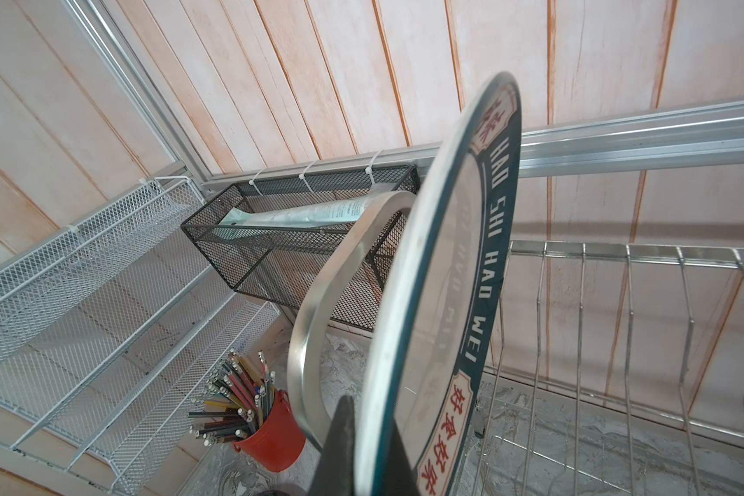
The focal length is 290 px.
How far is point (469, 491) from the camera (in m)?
0.39
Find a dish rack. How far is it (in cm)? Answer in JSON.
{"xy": [99, 329], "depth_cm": 47.3}
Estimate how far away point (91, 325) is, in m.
0.47
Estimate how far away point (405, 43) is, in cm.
28.5
